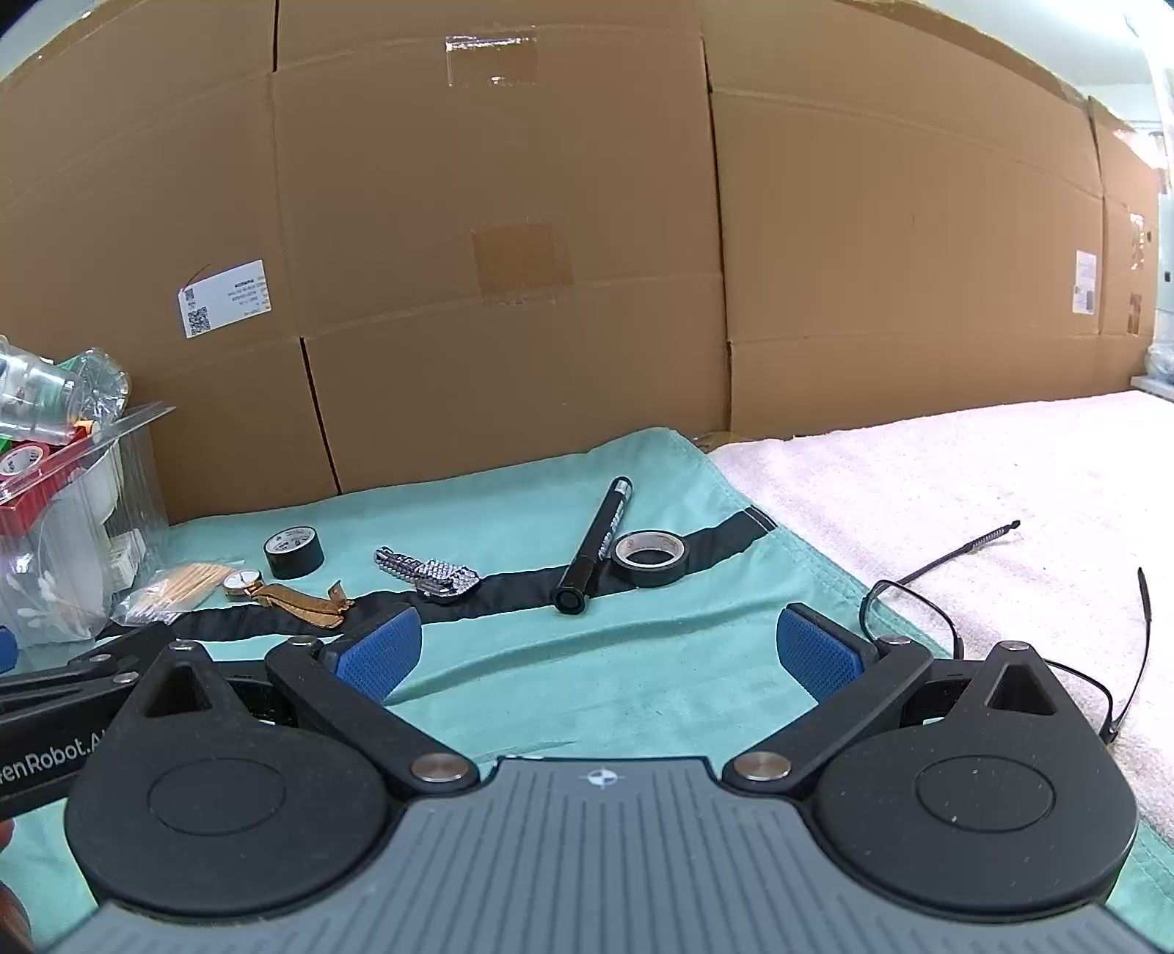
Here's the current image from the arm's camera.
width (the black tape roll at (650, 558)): 4 centimeters
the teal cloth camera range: 21 centimeters
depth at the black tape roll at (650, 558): 29 centimeters
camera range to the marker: 26 centimeters
